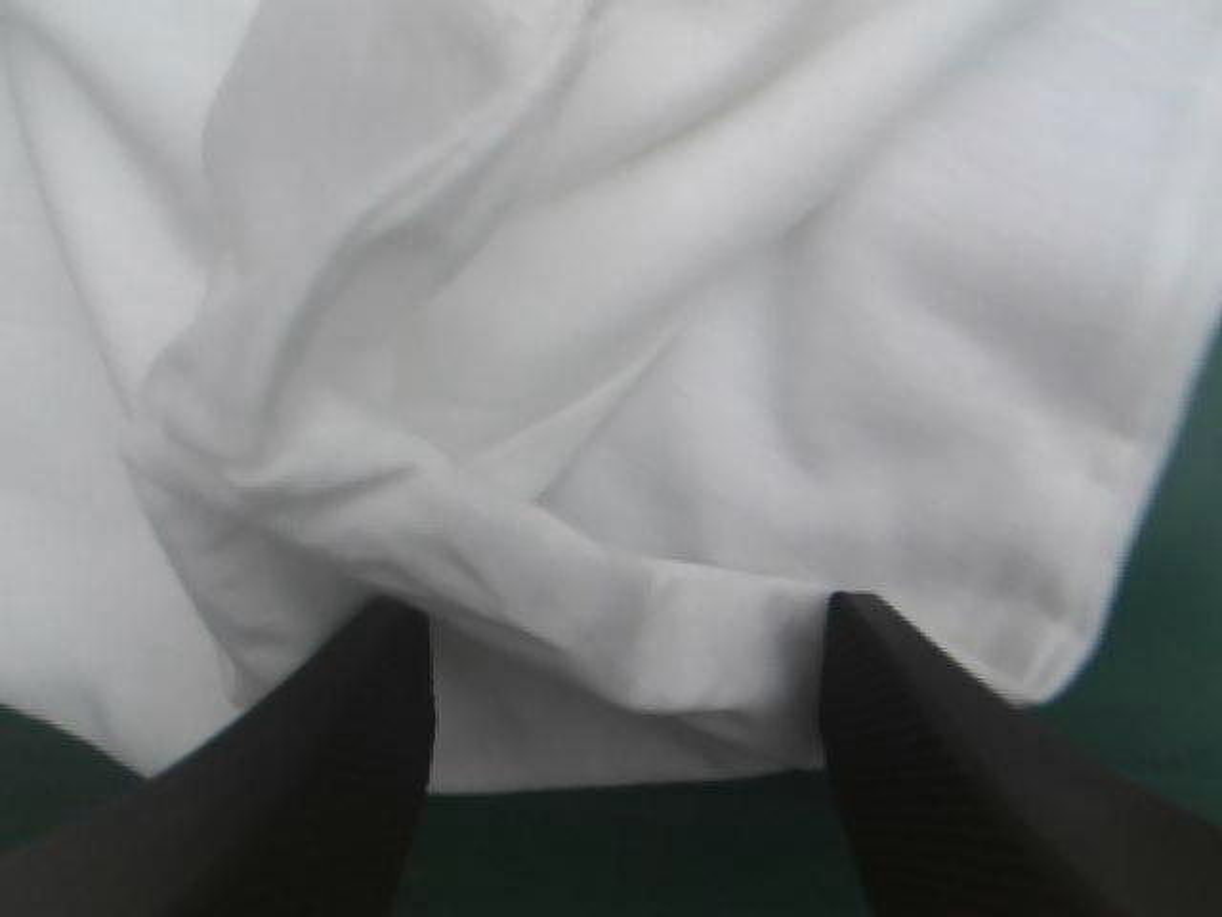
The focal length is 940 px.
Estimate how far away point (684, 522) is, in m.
0.13
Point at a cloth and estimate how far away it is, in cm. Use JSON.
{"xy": [613, 329], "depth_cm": 12.7}
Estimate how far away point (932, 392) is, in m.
0.12
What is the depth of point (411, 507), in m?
0.12
